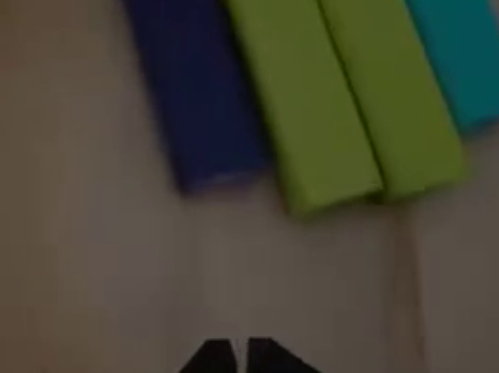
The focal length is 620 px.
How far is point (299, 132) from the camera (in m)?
0.169
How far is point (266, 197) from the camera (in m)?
0.180
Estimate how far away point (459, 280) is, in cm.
18.2
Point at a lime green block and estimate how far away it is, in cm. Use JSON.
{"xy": [322, 144], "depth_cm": 16.9}
